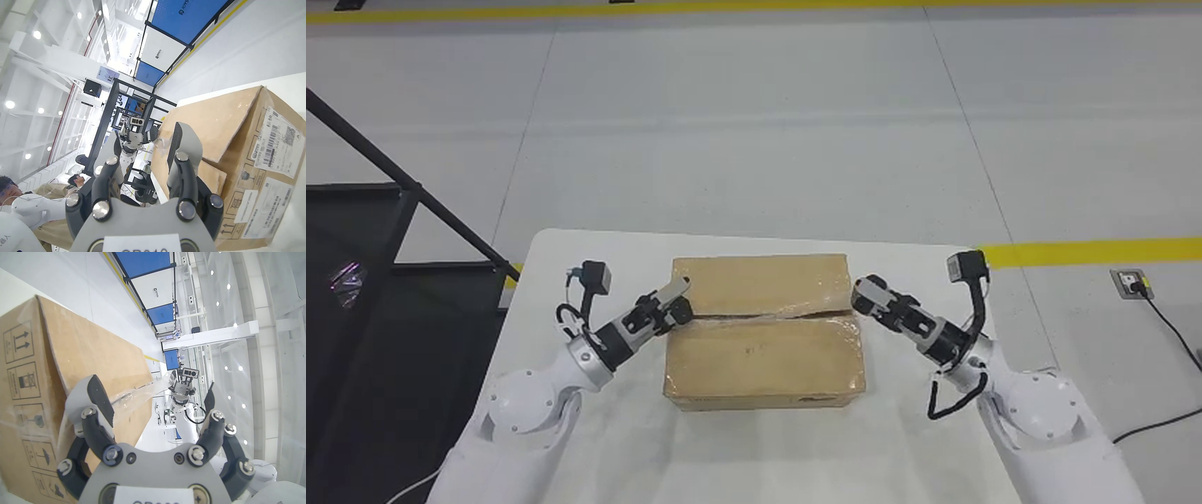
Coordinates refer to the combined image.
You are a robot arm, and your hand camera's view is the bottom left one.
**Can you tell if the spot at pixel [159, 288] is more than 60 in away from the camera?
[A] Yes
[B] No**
A

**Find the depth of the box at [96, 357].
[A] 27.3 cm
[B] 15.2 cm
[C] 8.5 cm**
B

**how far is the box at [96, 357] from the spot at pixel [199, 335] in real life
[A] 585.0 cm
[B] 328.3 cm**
A

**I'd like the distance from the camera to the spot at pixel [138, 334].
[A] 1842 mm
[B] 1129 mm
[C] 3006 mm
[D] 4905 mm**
C

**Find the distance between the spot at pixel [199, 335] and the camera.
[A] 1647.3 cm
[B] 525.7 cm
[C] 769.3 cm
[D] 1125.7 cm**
B

